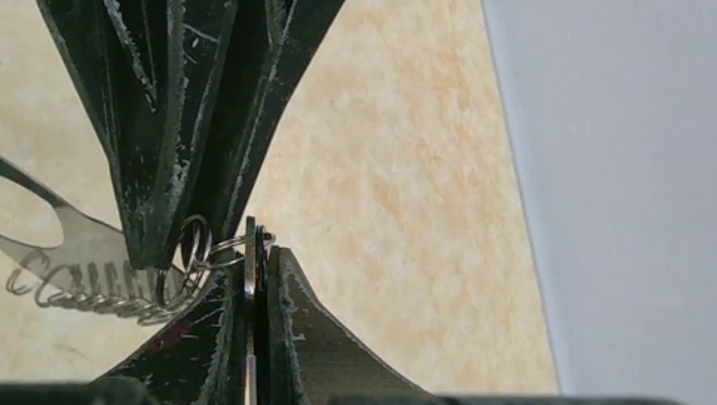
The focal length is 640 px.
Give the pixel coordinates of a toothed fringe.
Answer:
(95, 288)

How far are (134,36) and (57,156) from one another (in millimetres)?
363

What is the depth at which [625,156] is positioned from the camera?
81.2cm

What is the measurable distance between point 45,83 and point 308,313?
1.398 feet

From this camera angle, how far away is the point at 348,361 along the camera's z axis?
8.3cm

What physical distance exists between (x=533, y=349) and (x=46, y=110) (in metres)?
0.654

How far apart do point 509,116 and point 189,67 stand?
31.61 inches

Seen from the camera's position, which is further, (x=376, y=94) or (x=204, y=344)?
(x=376, y=94)

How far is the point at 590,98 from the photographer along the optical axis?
0.829 metres

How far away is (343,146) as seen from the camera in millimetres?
658

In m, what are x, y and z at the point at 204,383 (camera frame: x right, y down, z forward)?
(-0.018, 0.020, 0.072)

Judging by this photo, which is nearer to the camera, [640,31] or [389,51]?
[389,51]

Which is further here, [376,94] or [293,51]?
[376,94]

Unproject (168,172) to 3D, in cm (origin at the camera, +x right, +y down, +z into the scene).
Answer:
(-3.9, -0.6, 12.9)

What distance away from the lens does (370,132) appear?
688 mm

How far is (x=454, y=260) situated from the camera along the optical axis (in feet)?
2.502

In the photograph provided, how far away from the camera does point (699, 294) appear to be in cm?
78.1

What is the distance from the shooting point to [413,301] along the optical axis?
2.311 ft

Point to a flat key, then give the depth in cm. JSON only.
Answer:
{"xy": [254, 304], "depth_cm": 10.8}
